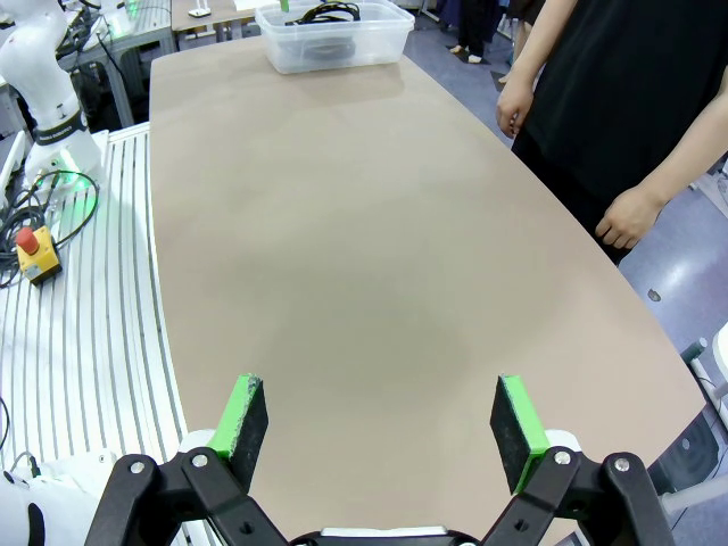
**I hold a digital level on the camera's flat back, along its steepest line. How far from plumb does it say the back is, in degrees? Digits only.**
52

